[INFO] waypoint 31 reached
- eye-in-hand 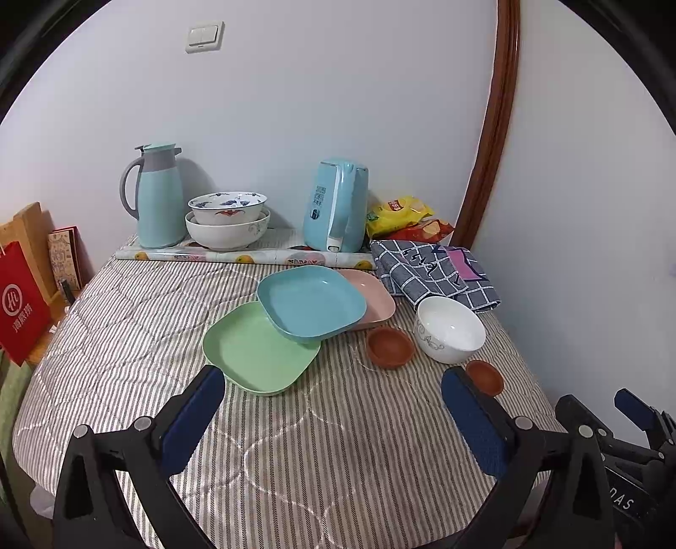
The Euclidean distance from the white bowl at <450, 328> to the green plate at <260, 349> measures 309 millimeters.
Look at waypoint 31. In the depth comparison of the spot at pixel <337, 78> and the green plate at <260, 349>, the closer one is the green plate at <260, 349>.
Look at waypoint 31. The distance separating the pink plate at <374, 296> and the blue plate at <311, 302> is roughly 130 millimeters.
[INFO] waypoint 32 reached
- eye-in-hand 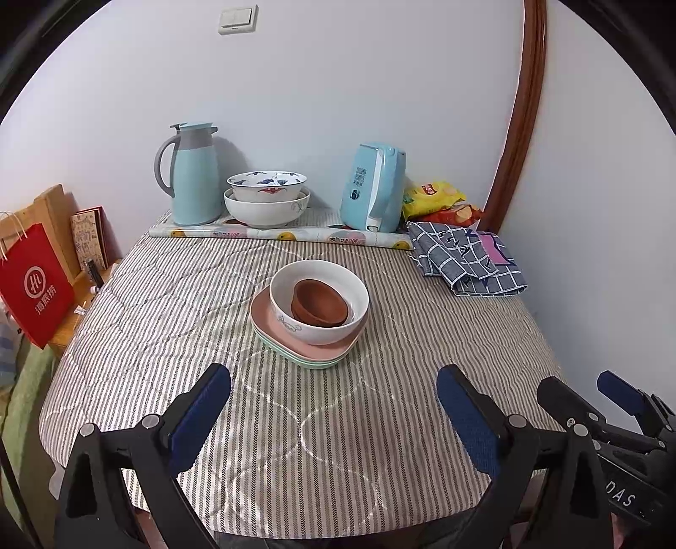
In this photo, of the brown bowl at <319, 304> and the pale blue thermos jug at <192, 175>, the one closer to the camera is the brown bowl.
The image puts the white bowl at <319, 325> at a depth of 294 millimeters.
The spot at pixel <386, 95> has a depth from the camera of 502 millimeters.
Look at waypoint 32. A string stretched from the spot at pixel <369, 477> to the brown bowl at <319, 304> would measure 217 millimeters.
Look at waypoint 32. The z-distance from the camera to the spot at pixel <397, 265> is 520 millimeters.
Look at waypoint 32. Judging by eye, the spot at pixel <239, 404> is 266 millimeters from the camera.
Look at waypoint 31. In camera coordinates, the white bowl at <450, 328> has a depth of 411 millimeters.
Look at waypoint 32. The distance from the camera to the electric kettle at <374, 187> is 506 millimeters.
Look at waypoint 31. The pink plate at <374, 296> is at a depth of 465 millimeters.
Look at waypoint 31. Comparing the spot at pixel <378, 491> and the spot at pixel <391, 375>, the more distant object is the spot at pixel <391, 375>.
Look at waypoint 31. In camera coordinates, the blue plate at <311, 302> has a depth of 392 millimeters.
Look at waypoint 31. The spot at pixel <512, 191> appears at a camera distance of 552 millimeters.
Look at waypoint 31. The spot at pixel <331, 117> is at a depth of 531 millimeters.
